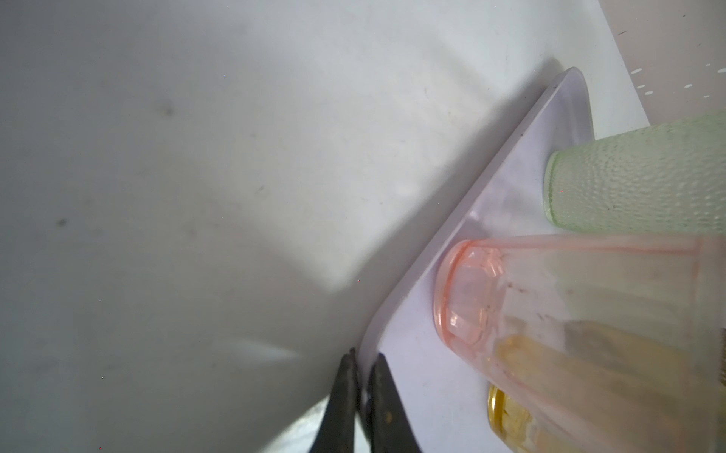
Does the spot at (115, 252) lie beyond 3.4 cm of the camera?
yep
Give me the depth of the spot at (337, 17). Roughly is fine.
The spot at (337, 17) sits about 0.08 m away.
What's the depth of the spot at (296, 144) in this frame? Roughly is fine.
About 0.08 m from the camera.
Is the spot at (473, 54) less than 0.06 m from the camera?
nope
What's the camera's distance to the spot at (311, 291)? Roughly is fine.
It's 0.08 m away.
